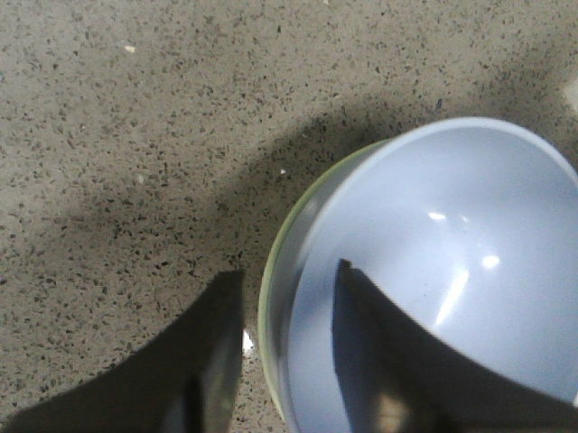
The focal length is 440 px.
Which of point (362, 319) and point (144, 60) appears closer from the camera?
point (362, 319)

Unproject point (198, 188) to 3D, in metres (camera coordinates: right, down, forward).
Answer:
(-0.042, -0.004, 0.202)

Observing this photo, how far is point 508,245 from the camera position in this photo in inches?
7.62

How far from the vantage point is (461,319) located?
0.662 feet

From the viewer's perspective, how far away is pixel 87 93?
19.6cm

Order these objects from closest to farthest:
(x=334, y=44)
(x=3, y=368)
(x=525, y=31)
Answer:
(x=3, y=368)
(x=334, y=44)
(x=525, y=31)

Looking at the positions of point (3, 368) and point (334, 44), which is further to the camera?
point (334, 44)

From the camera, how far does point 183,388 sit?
67 mm

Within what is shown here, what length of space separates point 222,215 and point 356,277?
0.104 metres

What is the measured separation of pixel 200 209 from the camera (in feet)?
0.662

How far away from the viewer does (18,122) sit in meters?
0.190

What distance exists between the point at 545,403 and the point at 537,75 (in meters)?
0.225

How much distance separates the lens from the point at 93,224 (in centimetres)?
19.3

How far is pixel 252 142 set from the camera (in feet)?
0.684

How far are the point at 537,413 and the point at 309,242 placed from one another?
73mm

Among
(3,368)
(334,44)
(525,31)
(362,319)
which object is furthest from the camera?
(525,31)

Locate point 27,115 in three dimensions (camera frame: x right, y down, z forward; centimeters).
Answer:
(-11.2, -3.5, 19.1)

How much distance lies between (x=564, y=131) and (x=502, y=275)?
10.0 centimetres

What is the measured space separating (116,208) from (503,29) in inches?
8.55

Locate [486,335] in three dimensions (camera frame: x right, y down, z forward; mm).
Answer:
(88, 62, 199)

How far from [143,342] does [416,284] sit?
12.3 centimetres

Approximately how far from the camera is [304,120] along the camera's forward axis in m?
0.214

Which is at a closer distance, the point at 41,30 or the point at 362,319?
the point at 362,319
